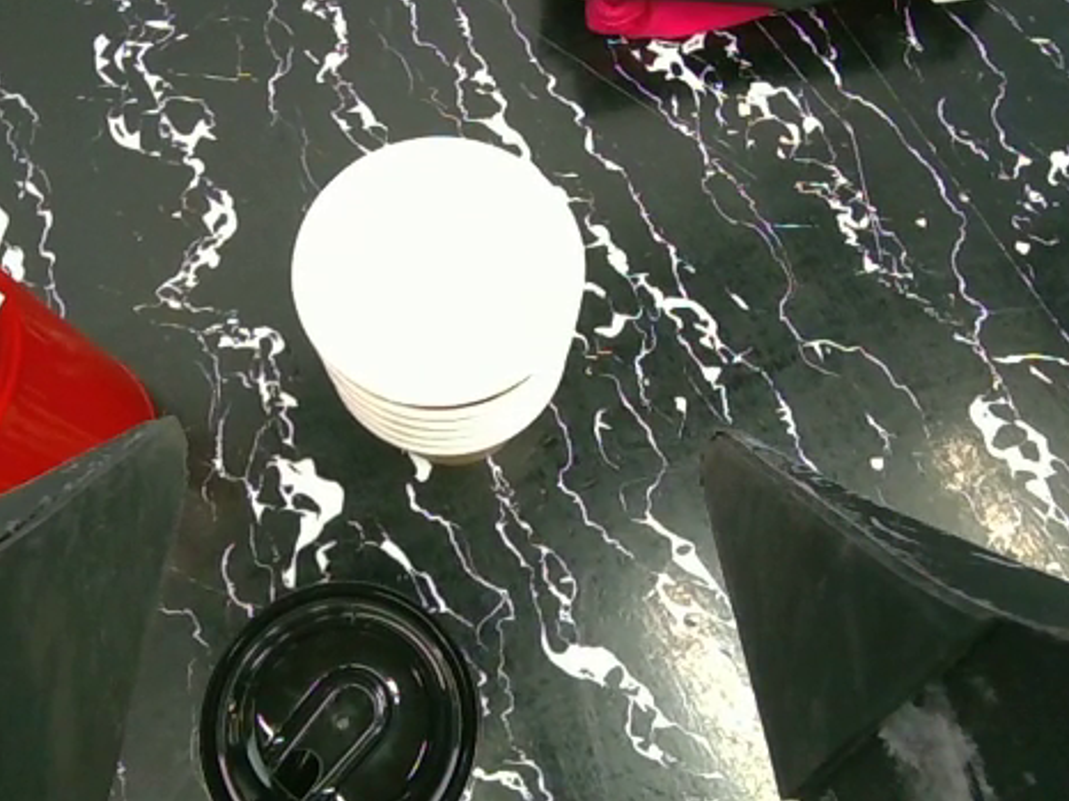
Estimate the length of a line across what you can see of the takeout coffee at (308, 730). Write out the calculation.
Physical span ≈ 9.2 cm
Opposite edges: (200, 730), (476, 730)
Span in pixels = 476 − 200 = 276 px
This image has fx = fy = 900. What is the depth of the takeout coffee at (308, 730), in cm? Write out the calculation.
Depth = focal length × physical span ÷ span in pixels = 900 × 9.2 ÷ 276 = 30.0 cm
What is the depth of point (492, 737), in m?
0.368
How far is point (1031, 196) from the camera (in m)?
0.443
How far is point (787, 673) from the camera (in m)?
0.114
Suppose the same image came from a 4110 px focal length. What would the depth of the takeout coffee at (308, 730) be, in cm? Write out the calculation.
Depth = focal length × physical span ÷ span in pixels = 4110 × 9.2 ÷ 276 = 137.0 cm
